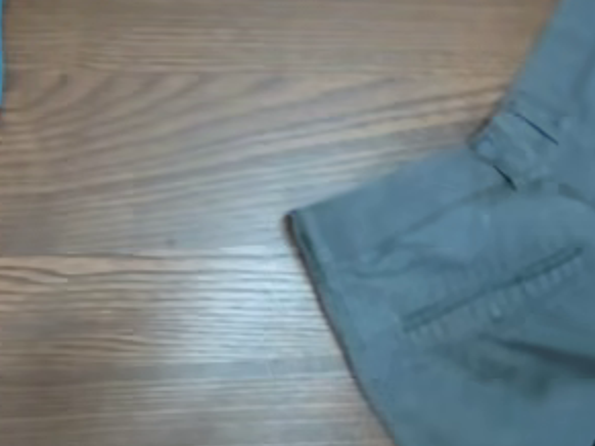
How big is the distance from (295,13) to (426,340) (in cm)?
24.5

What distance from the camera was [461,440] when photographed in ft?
1.44

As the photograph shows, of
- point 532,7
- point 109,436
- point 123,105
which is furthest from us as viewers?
point 532,7

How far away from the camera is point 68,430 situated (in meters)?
0.40

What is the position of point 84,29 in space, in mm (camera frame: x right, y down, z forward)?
(-144, -131, 443)

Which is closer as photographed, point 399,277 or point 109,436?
point 109,436

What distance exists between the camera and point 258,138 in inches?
17.77

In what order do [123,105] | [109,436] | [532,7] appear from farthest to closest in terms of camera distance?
[532,7]
[123,105]
[109,436]

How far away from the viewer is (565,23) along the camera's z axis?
51.2cm

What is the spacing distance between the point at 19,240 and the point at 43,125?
0.251ft

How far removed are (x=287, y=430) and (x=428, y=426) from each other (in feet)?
0.31

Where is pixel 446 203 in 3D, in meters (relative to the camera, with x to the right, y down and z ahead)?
(0.103, -0.013, 0.466)

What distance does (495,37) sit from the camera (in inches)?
19.63

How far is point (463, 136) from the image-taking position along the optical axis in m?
0.48

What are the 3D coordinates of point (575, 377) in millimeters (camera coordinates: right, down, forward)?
(189, 106, 461)

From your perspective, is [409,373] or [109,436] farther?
[409,373]

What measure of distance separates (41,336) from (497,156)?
33.1cm

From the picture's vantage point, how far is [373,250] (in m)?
0.45

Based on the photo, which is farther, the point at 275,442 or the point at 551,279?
the point at 551,279

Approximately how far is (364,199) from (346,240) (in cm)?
3.2

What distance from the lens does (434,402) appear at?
0.44 metres

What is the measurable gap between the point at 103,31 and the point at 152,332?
205 mm

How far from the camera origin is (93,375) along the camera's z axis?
404 mm
